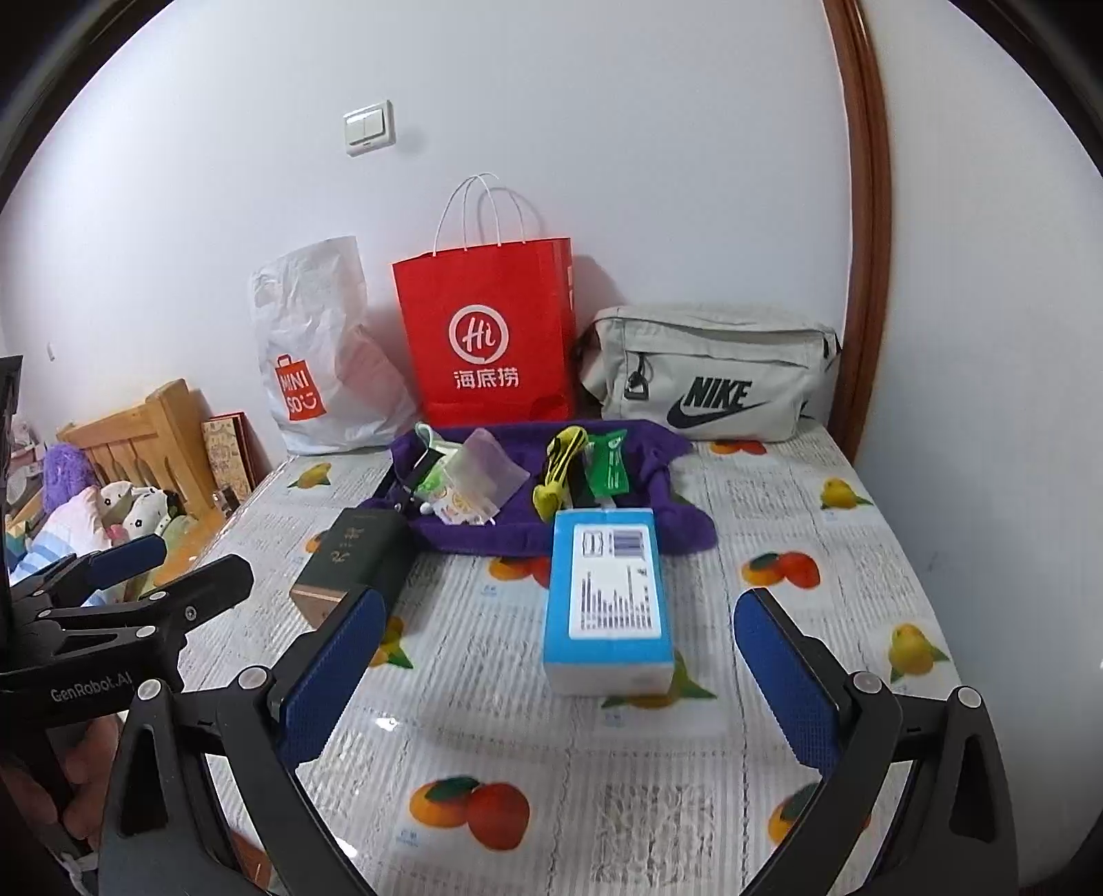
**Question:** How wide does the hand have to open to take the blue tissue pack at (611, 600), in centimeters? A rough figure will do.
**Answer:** around 9 centimeters

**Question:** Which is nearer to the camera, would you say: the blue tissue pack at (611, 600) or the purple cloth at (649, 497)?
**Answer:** the blue tissue pack

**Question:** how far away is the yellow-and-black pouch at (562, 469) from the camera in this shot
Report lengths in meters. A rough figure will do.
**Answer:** around 0.42 meters

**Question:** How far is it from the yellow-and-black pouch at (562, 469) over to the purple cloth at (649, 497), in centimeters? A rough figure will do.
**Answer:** around 10 centimeters

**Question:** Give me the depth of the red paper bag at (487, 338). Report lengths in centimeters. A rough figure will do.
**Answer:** around 55 centimeters

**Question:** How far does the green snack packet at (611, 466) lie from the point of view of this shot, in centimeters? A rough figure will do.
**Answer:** around 45 centimeters

